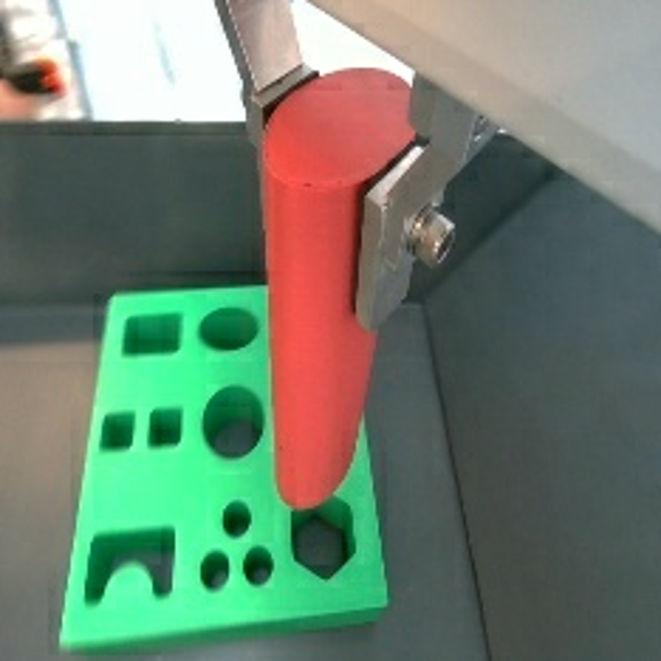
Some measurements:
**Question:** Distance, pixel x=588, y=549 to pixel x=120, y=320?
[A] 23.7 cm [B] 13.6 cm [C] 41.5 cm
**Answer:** C

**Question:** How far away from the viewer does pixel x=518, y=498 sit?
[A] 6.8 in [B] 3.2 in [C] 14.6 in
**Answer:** C

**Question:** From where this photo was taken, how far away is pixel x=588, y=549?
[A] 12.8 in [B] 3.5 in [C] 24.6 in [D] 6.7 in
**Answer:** A

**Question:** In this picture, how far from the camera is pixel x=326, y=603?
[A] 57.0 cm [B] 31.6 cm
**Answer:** B

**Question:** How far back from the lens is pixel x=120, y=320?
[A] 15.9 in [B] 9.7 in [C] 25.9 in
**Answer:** A

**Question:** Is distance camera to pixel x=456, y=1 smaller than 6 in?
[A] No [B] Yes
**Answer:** B

